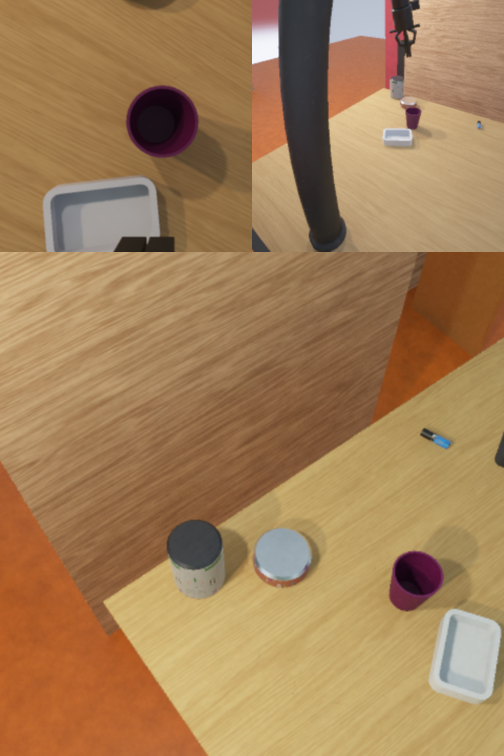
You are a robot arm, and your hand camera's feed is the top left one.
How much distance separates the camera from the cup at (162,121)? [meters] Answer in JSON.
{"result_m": 0.437}
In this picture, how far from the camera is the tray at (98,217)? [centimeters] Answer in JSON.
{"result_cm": 43.5}
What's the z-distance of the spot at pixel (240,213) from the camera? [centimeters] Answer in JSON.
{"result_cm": 43.9}
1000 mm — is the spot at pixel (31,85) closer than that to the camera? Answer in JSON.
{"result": true}
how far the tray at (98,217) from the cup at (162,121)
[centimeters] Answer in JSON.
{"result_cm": 12.4}
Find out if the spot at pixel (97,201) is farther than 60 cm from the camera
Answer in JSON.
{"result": false}
